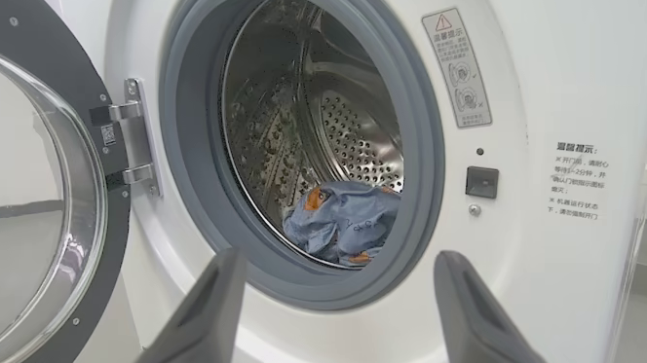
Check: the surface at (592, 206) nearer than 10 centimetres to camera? no
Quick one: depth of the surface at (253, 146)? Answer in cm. 80.2
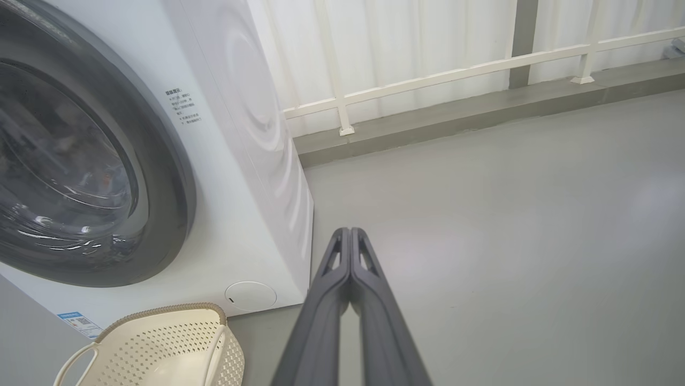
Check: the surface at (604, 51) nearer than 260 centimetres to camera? yes
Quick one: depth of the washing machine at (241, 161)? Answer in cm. 42.1
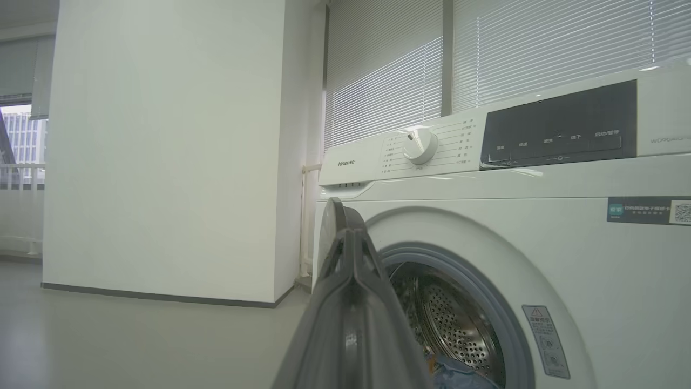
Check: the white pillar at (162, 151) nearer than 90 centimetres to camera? no
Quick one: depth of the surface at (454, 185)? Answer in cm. 38.2
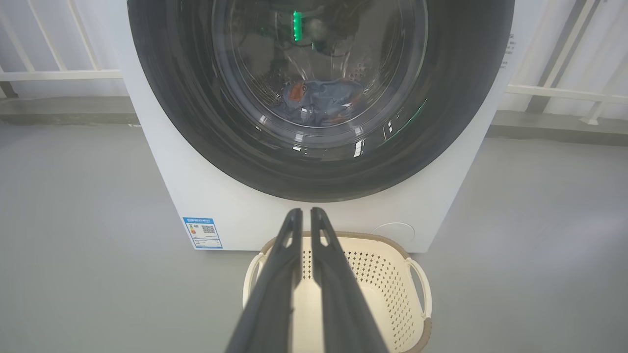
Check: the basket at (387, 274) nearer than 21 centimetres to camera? no
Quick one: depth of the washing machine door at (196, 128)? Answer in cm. 35.9
